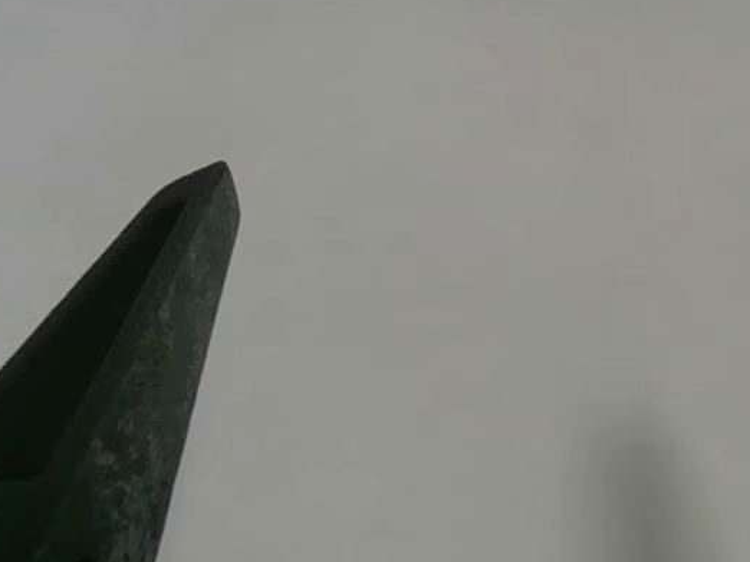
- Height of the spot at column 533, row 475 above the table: 0.0 inches.
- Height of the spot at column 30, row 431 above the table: 4.4 inches.
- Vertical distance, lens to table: 6.8 inches.
